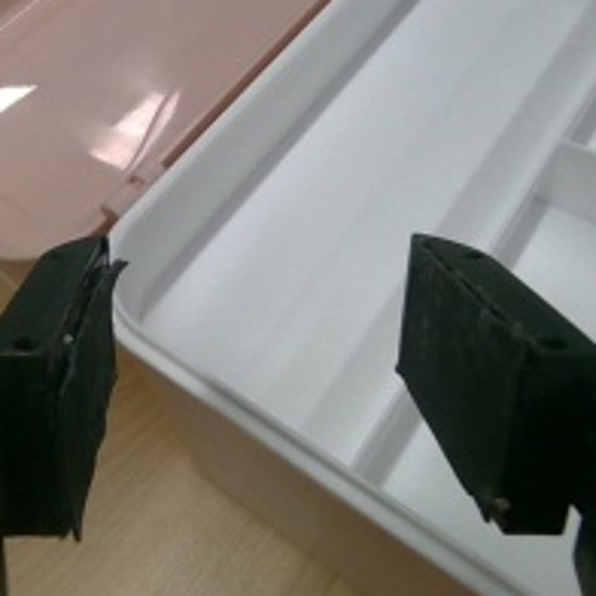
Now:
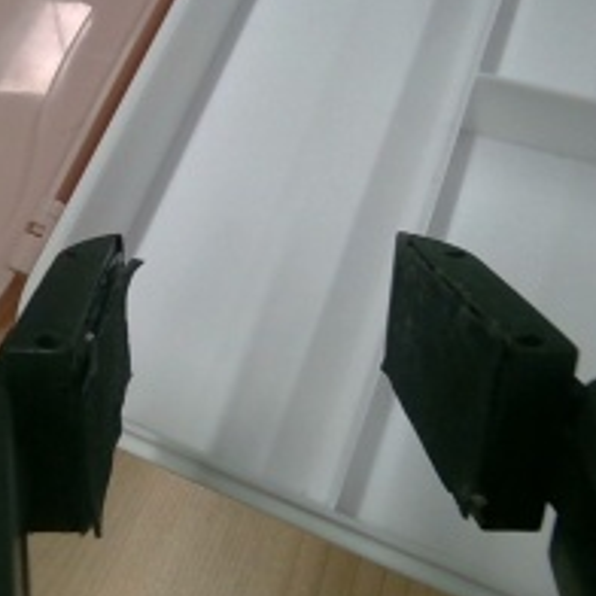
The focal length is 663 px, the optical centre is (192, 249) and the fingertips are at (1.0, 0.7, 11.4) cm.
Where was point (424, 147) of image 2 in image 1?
[499, 203]
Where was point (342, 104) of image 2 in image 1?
[428, 157]
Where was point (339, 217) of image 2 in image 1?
[404, 249]
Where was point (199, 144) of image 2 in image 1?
[285, 168]
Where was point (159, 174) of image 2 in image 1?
[244, 184]
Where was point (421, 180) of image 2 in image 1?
[489, 231]
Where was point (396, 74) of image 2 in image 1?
[485, 140]
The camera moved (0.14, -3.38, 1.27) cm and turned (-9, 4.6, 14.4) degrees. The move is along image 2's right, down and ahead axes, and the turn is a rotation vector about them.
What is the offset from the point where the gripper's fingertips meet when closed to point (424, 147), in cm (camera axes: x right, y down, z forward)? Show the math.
In image 1: (499, 203)
Lens distortion: small
With the camera's turn undone = (499, 203) rotated by (9, -4.6, -14.4) degrees = (412, 31)
Parallax in y = 31 − 147 = -116 px
Pixels from centre = 31 − 249 = -218 px
Depth = (focal length × move down − pixels from centre × move ahead) ÷ parallax = (663 × (-3.38) − (-218) × 1.27) ÷ (-116) = (-2240.94 − (-276.86)) ÷ (-116) = -1964.08 ÷ (-116) = 16.9 cm
Right of the camera = (x − centre x) × depth ÷ focal length = (424 − 192) × 16.9 ÷ 663 = 5.9 cm
Down from the camera = (y − centre y) × depth ÷ focal length = (147 − 249) × 16.9 ÷ 663 = -2.6 cm
From the fingertips = (right, down, depth) − fingertips = (5.9, -2.6, 16.9) − (1.0, 0.7, 11.4) = (4.9, -3.3, 5.5) cm
Would closing now pinch that exact spot? no
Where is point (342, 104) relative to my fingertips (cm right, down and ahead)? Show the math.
In image 1: (428, 157)
Lens distortion: small
With the camera's turn undone = (428, 157) rotated by (9, -4.6, -14.4) degrees = (335, 1)
Parallax in y = 1 − 104 = -103 px
Pixels from centre = 1 − 249 = -248 px
Depth = (focal length × move down − pixels from centre × move ahead) ÷ parallax = (663 × (-3.38) − (-248) × 1.27) ÷ (-103) = (-2240.94 − (-314.96)) ÷ (-103) = -1925.98 ÷ (-103) = 18.7 cm
Right of the camera = (x − centre x) × depth ÷ focal length = (342 − 192) × 18.7 ÷ 663 = 4.2 cm
Down from the camera = (y − centre y) × depth ÷ focal length = (104 − 249) × 18.7 ÷ 663 = -4.1 cm
From the fingertips = (right, down, depth) − fingertips = (4.2, -4.1, 18.7) − (1.0, 0.7, 11.4) = (3.2, -4.8, 7.3) cm
Would closing now pinch that exact spot? no
